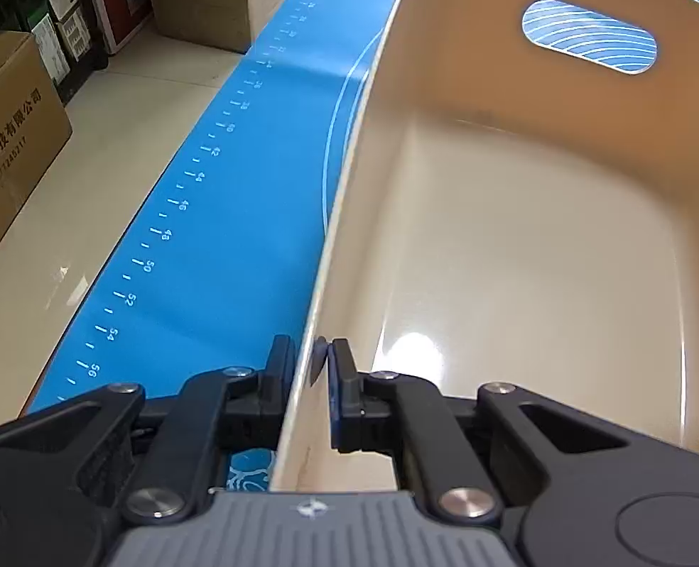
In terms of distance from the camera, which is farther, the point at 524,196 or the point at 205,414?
the point at 524,196

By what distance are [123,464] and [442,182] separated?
22.6cm

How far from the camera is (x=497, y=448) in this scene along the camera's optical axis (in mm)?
83

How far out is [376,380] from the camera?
105 millimetres

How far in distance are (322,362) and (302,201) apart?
0.146 m

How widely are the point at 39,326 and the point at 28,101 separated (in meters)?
0.360

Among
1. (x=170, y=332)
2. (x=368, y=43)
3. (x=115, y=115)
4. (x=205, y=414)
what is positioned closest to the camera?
(x=205, y=414)

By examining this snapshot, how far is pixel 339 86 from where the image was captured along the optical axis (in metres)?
0.304

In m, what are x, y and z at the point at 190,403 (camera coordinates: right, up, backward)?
(-0.027, -0.021, -0.088)

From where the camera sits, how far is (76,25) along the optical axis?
2.667 feet

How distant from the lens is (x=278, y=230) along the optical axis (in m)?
0.252

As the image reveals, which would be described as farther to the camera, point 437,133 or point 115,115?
point 115,115

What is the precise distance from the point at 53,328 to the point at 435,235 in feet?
2.065

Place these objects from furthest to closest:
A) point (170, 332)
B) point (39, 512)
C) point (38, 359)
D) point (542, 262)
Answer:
point (38, 359) → point (542, 262) → point (170, 332) → point (39, 512)

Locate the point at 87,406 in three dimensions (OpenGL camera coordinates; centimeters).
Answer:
(-4.4, -2.2, -8.0)

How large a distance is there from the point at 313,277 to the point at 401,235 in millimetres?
47

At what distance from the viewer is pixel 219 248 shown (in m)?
0.245

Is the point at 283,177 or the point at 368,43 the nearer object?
the point at 283,177

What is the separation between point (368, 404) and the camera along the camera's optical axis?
0.333ft

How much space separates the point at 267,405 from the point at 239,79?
0.842ft

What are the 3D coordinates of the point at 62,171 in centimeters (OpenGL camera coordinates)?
(-49.4, 18.4, -79.8)

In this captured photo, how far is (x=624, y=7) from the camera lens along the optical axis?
0.218m

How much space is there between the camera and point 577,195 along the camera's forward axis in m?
0.274
